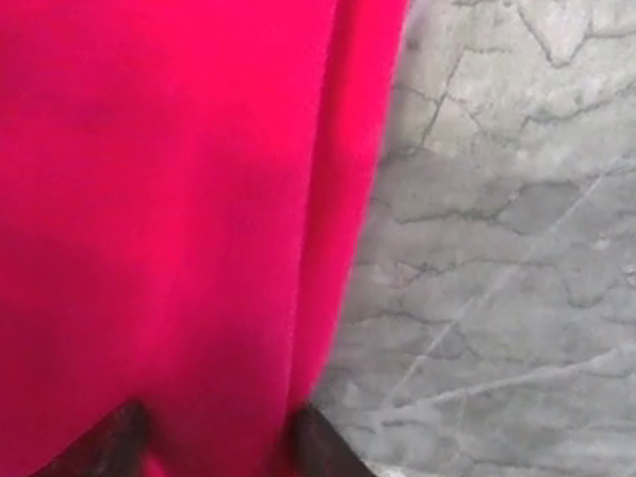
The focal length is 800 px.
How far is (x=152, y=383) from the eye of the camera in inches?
5.36

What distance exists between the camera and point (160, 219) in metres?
0.126

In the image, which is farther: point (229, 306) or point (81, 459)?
point (229, 306)

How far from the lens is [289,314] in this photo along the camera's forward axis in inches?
4.92

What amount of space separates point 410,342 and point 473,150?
3.5cm

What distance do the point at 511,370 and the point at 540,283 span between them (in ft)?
0.056

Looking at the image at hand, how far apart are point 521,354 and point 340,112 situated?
0.051 metres

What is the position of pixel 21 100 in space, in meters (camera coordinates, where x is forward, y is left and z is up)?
(0.121, 0.045, 0.021)

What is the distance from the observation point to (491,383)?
13.6 cm

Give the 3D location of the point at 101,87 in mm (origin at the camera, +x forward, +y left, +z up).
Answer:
(119, 32, 22)

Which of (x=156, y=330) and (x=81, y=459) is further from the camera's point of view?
(x=156, y=330)

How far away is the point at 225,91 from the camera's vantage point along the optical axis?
115 millimetres

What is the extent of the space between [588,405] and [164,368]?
7.2 centimetres

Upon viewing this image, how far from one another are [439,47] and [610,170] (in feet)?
0.097

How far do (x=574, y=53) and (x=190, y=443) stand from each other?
87mm

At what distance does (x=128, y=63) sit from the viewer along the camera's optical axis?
0.117 metres

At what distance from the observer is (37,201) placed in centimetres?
12.6

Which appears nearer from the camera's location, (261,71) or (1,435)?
(261,71)

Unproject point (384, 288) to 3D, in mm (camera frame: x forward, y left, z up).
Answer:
(132, -11, -8)

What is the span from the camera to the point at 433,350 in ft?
0.444

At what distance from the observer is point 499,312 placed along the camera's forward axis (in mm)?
130
